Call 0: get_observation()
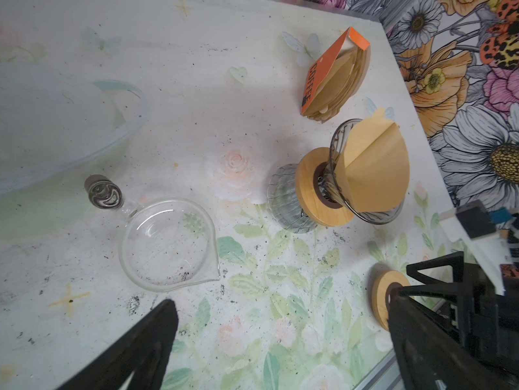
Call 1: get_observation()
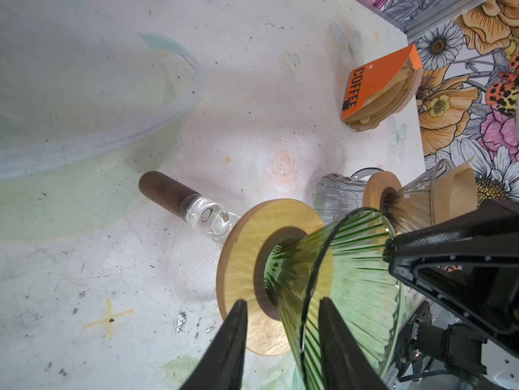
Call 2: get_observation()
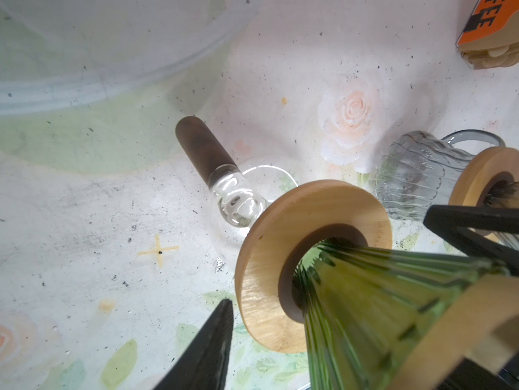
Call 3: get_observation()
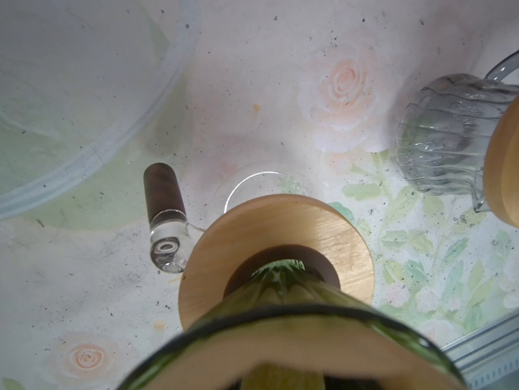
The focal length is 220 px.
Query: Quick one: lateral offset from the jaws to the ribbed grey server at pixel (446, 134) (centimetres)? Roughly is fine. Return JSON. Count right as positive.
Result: {"right_cm": 13}
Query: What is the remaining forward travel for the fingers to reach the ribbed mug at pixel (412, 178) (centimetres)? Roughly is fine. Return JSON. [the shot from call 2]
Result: {"value_cm": 16}
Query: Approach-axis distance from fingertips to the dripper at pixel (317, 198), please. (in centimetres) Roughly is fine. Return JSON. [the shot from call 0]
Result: {"value_cm": 18}
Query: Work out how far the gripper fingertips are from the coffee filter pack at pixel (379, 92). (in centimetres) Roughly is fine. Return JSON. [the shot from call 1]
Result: {"value_cm": 39}
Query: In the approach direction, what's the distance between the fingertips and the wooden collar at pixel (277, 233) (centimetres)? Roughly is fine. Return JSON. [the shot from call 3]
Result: {"value_cm": 2}
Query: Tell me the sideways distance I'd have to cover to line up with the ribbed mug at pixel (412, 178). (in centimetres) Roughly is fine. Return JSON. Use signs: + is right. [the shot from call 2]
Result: {"right_cm": 14}
